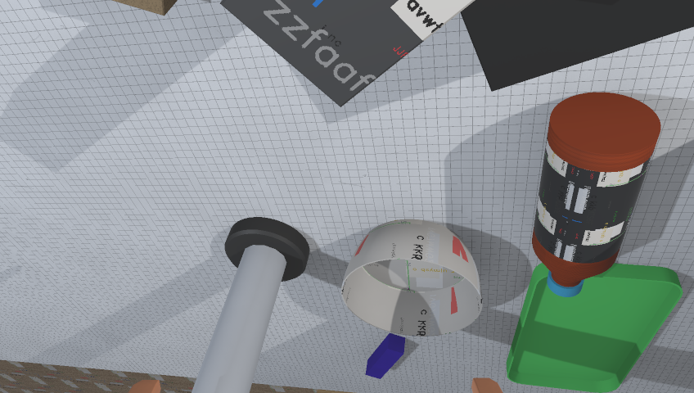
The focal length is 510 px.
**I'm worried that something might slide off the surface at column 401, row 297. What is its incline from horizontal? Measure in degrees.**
73

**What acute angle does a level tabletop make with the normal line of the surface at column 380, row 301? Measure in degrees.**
12

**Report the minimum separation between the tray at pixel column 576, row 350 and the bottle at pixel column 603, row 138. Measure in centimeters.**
0.8

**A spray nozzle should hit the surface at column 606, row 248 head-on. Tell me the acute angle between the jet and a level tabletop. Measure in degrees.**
64

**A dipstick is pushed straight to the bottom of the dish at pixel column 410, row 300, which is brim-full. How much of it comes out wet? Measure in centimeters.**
4.9

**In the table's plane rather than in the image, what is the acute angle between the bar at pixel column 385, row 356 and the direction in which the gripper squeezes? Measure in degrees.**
74

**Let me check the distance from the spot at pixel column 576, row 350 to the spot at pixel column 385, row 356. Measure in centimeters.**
23.0

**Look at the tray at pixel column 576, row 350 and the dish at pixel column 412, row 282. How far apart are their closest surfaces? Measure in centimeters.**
5.7

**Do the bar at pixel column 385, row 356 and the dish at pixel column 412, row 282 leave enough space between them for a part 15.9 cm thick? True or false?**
false

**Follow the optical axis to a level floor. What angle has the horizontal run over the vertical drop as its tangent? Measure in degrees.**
47

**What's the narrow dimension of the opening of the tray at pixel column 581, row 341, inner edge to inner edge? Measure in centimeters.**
12.9

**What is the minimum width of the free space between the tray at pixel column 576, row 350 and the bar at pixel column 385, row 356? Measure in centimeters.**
13.0

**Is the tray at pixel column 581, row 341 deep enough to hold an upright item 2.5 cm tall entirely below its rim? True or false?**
false

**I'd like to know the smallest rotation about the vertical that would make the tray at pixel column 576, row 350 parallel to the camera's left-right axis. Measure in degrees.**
85

